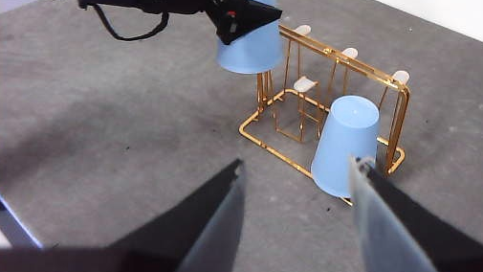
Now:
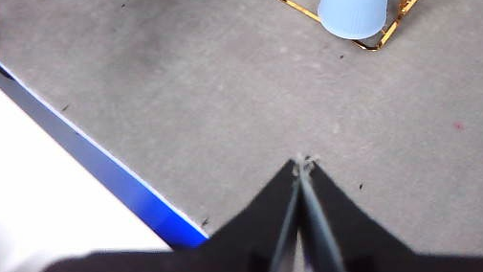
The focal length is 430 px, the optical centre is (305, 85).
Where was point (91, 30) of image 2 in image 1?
[93, 169]
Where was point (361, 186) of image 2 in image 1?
out of view
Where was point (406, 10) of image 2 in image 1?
[392, 171]
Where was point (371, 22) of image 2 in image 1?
hidden
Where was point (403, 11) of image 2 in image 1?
[389, 172]
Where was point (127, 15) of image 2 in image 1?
[130, 157]
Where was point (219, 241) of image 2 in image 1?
on the gripper
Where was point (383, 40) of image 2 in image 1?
hidden
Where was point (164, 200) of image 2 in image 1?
out of view
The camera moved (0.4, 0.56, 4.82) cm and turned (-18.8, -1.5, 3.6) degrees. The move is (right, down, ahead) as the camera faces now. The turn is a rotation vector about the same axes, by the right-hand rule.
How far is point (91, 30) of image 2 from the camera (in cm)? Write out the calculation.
Match in image 1: (93, 169)
Lens distortion: small
With the camera's turn undone = (93, 169) rotated by (18.8, 1.5, -3.6) degrees = (111, 39)
Shift in x = 111 − 91 = 20 px
Pixels from centre = 111 − 305 = -194 px
Depth = (focal length × move right − pixels from centre × move ahead) / shift = (430 × 0.4 − (-194) × 4.82) / 20 = (172 − (-935.08)) / 20 = 1107.08 / 20 = 55.4 cm
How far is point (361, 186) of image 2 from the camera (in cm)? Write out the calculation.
Match in image 1: out of view, so can't triangulate
Depth ≈ 44.9 cm
